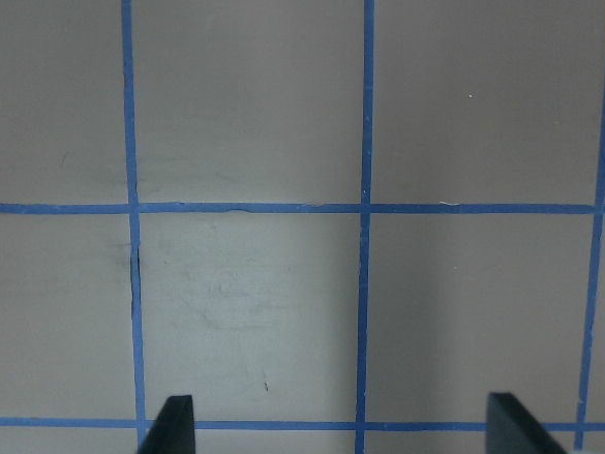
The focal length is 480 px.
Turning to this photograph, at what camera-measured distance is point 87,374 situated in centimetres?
51.9

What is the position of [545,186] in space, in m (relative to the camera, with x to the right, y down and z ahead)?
(0.250, -0.041, 0.492)

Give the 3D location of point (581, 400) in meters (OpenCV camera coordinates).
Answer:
(0.303, 0.189, 0.517)

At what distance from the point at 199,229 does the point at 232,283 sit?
0.067 m

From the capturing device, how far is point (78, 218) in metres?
0.500

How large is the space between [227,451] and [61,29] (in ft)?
1.562

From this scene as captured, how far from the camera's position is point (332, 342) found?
51.3 cm

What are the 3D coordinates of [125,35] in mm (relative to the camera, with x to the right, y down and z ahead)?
(-177, -191, 479)

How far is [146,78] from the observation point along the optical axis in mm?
483

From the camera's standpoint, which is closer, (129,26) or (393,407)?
(129,26)

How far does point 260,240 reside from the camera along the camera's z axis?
1.644 feet

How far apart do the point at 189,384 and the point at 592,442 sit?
0.446m

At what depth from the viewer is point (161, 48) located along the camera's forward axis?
480 mm

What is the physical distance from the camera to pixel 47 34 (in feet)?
1.573

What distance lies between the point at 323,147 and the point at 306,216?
0.073 metres

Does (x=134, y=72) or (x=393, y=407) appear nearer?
(x=134, y=72)

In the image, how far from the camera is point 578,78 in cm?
47.9

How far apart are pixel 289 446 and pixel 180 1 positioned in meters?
0.480

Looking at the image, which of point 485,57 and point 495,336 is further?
point 495,336

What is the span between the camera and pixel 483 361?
0.513 metres

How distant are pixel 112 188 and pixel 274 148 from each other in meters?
0.174
